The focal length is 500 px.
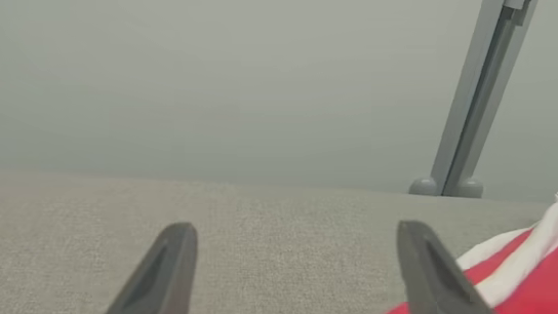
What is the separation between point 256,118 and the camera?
65.7 cm

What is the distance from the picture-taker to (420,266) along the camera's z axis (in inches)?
3.56

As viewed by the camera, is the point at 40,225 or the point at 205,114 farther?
the point at 205,114

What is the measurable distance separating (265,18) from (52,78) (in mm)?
257

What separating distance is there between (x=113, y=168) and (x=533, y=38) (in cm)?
56.7

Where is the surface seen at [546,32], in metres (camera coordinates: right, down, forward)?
(0.342, -0.159, 0.638)

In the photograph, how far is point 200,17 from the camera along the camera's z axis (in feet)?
1.94

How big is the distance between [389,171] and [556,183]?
26.5 cm

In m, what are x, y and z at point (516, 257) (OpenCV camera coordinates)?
(0.139, 0.059, 0.290)

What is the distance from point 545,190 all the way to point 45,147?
2.308 ft

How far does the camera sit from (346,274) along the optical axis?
315 mm

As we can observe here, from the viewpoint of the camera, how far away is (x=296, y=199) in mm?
407

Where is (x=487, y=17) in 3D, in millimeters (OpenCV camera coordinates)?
(258, -172, 621)

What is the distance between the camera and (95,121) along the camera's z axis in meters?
0.64

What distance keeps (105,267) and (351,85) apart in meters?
0.42

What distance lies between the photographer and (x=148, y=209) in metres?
0.37

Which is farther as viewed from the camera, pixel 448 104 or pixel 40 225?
pixel 448 104

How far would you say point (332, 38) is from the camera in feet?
2.02

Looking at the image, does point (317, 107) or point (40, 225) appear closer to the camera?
point (40, 225)

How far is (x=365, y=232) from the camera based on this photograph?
36.5 cm

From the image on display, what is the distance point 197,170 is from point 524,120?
0.46 meters
